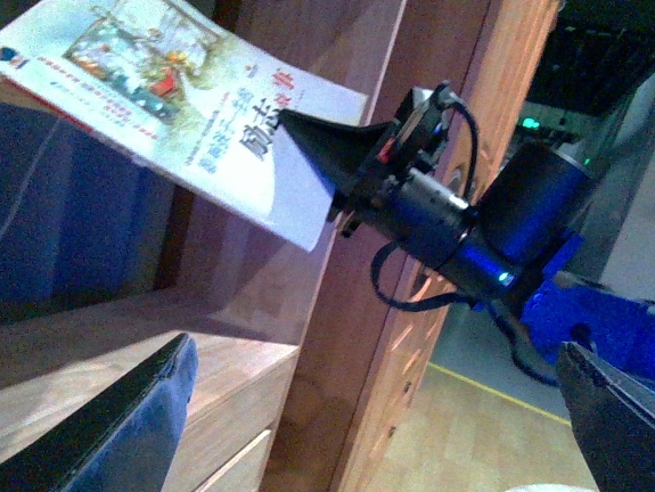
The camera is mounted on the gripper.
I'd like to know the distance between the shelf board at (234, 368) and the surface at (576, 376). In centimetres, please. Round it. Digits only.
62
Checking: how far is the shelf board at (234, 368) from my camera right now in centimetres? Round it. Digits only.
66
I want to know how far the surface at (255, 248) is from the camera. In centimetres, please. Round it. Digits only.
82
The surface at (492, 197) — depth in centimetres? Round it. Digits only.
34
Depth reading at the surface at (286, 215) in centimetres? Round it. Digits only.
33
Tell me the distance between the camera and the surface at (193, 409). In centimetres, please. Round it. Digits only.
54
